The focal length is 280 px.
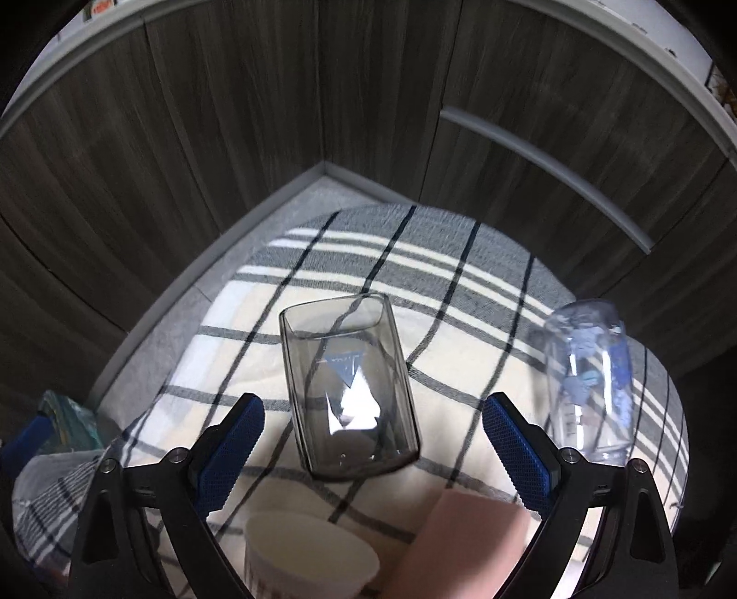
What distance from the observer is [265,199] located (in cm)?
78.9

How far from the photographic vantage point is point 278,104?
0.568 meters

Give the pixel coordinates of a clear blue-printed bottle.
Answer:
(589, 382)

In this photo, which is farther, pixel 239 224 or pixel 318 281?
pixel 239 224

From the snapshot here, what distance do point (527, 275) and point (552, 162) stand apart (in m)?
0.422

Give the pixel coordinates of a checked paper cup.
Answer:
[309,553]

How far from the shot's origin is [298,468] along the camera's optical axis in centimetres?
15.9

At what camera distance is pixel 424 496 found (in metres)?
0.157

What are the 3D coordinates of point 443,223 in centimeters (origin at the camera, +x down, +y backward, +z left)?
(-8.9, -25.5, -6.7)

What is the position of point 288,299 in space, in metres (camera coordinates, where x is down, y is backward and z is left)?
(-0.013, -0.211, 0.065)

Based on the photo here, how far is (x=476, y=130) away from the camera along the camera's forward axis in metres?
0.499

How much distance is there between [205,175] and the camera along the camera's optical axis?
54.1 centimetres

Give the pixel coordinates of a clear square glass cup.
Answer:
(350,387)

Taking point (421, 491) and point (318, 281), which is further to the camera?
point (318, 281)

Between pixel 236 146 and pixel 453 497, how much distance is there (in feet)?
2.574

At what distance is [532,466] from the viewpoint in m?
0.066

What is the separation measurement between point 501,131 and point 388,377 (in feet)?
1.912

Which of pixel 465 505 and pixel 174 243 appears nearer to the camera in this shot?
pixel 465 505

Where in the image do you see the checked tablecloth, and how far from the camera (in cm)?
(461, 323), 21.2 cm

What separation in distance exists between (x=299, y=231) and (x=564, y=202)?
57.9cm

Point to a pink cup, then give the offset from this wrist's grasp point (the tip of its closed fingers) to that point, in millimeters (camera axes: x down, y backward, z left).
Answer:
[465, 539], offset (73, 27, -44)

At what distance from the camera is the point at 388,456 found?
166mm
